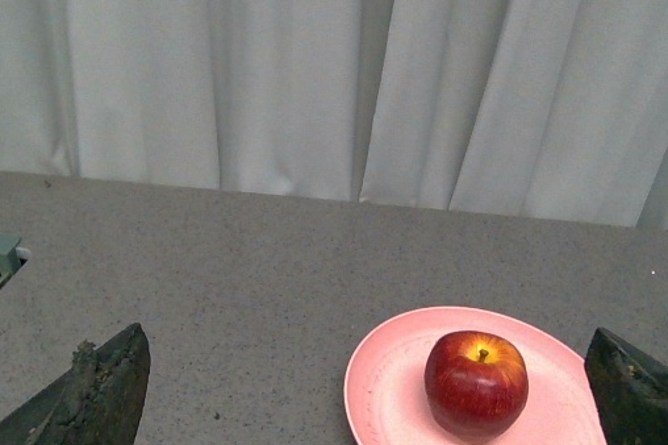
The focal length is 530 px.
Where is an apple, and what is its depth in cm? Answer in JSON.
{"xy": [475, 371], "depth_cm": 38.3}
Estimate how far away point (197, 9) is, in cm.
63.0
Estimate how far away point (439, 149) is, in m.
0.702
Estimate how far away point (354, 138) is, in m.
0.706
